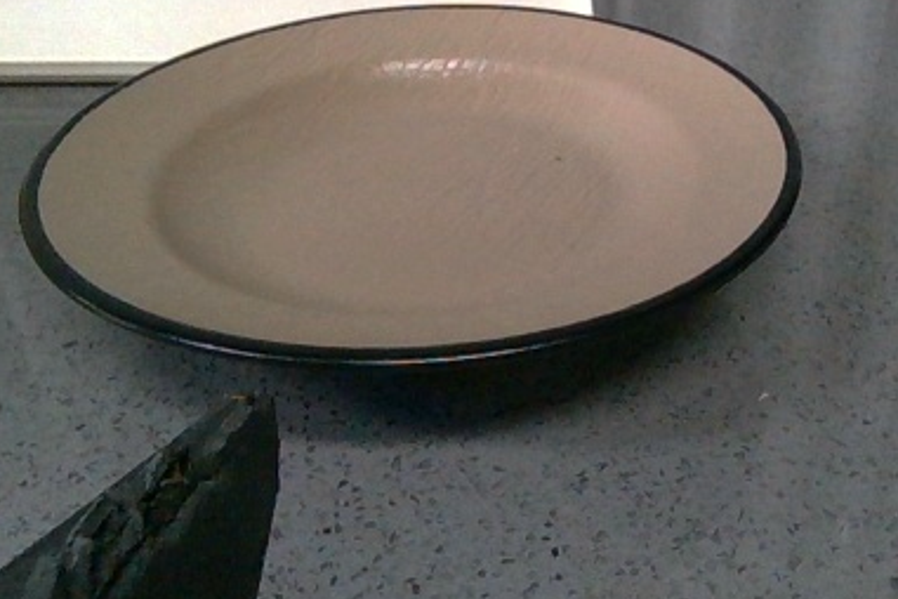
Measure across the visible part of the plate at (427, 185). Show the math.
True span ≈ 21.1 cm
Edge pixels: (24, 186), (797, 186)
Apparent span = 797 − 24 = 773 px
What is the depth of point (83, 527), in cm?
7.5
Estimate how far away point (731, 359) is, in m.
0.270
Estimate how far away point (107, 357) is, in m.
0.269
